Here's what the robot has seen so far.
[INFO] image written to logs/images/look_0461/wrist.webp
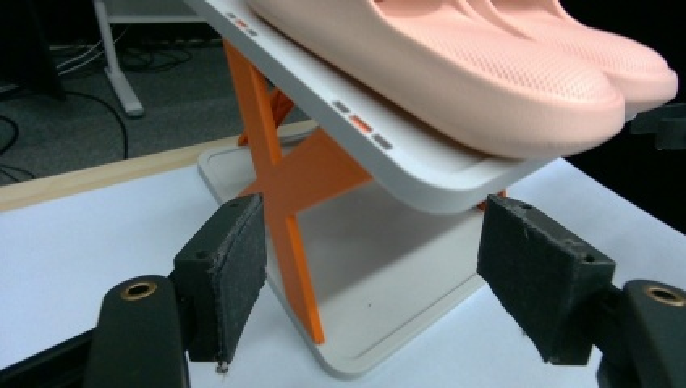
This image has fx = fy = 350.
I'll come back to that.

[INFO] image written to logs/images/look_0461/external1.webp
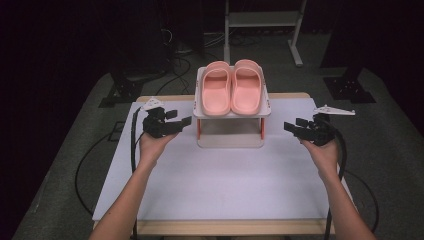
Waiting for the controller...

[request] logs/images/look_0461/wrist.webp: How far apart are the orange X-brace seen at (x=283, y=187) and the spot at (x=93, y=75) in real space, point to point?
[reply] Around 194.3 cm.
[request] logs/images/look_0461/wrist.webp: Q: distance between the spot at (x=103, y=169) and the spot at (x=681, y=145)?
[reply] Around 52.2 cm.
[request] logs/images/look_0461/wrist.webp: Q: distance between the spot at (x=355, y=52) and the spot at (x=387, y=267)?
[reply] Around 19.4 cm.
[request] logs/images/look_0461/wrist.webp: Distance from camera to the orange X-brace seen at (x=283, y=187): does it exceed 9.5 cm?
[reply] Yes.
